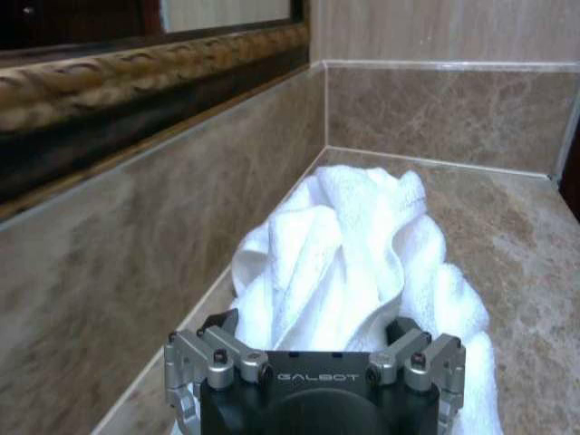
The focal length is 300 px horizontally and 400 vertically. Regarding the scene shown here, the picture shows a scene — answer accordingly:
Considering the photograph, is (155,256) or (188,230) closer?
(155,256)

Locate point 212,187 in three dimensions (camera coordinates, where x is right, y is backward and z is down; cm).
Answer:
(-7.7, -28.1, -2.5)

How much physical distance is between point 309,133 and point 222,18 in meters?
0.249

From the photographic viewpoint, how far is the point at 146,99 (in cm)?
19.9

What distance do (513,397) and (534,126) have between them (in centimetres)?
36.3

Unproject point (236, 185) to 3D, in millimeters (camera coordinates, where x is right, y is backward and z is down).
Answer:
(-60, -316, -29)

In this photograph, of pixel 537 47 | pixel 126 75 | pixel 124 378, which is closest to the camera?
pixel 126 75

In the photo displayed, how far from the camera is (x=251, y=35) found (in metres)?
0.294

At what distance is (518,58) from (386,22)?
196mm

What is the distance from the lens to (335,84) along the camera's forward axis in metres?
0.530

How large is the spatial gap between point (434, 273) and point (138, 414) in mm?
214

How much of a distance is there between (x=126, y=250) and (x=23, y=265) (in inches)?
2.27

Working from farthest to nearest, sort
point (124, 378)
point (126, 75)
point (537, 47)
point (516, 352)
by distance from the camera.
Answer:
point (537, 47), point (516, 352), point (124, 378), point (126, 75)

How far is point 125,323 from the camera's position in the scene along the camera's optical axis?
0.209 metres

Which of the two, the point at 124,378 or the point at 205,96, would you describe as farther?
the point at 205,96

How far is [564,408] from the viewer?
202 millimetres

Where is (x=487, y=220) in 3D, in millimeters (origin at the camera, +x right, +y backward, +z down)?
(246, -372, -1)

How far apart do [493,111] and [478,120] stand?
2.2 centimetres

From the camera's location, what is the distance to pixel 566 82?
40.5 cm

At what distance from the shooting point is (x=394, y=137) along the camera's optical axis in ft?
1.700

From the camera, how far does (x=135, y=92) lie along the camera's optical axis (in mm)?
188

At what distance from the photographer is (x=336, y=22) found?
50.8 cm

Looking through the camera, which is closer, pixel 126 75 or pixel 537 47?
pixel 126 75
